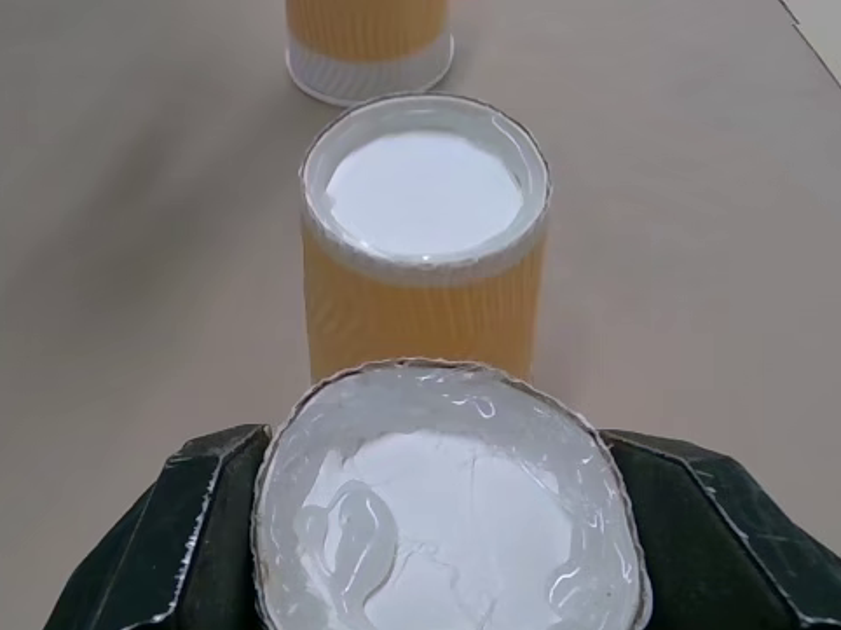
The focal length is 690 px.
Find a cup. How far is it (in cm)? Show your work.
Position in the image: (426, 189)
Edge pixels: (303, 237), (545, 235)
Size in the image = √((545 − 303)² + (237 − 235)²) = 242 px
True size ≈ 5.2 cm
Distance = focal length × true size / size in the image = 690 × 5.2 / 242 = 14.8 cm
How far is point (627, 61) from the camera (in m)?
0.31
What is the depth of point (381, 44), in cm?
25.9
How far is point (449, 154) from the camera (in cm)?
15.8
